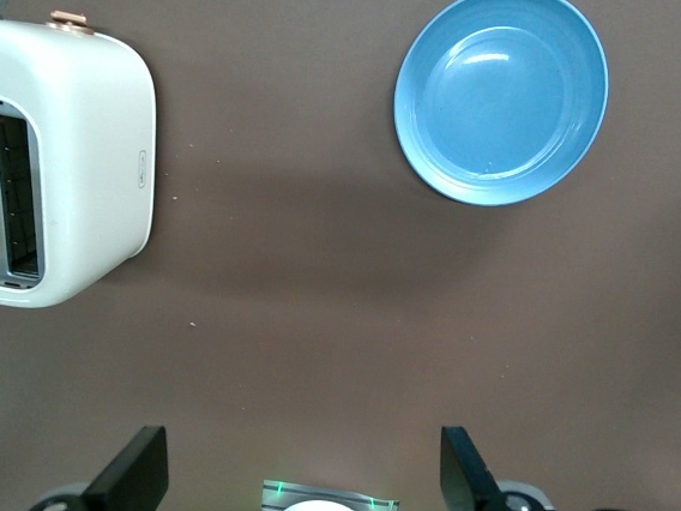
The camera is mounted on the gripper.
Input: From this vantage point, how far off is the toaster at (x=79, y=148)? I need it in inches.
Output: I'd say 13.9 inches.
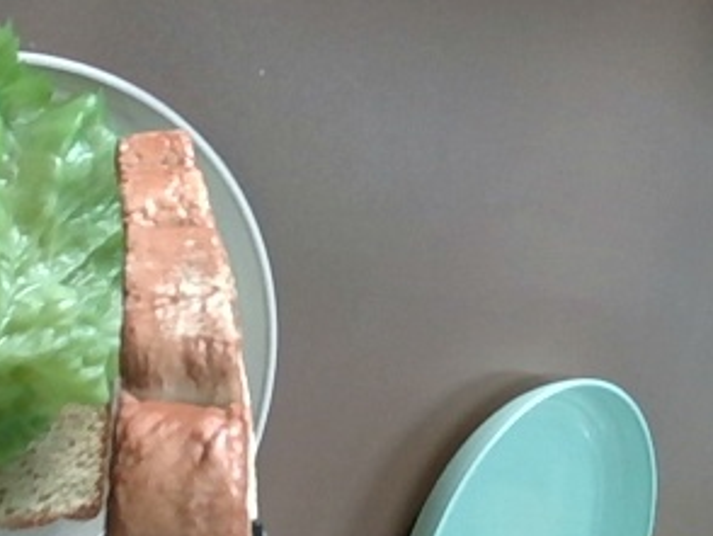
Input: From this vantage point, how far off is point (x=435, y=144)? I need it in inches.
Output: I'd say 15.8 inches.
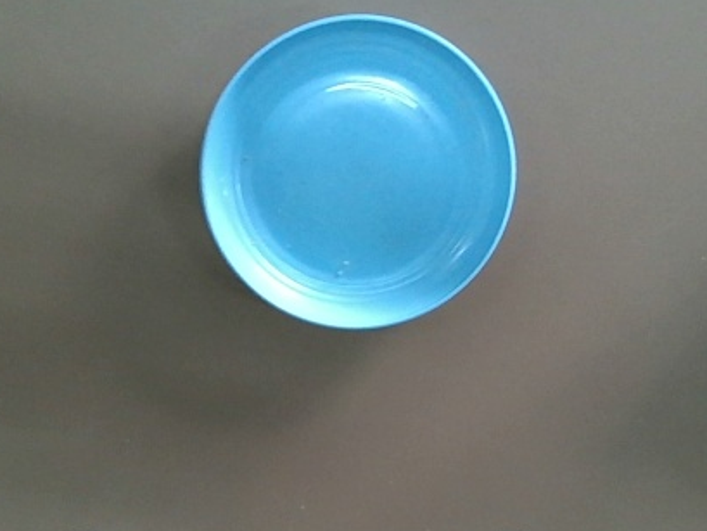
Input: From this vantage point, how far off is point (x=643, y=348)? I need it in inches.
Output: I'd say 20.0 inches.
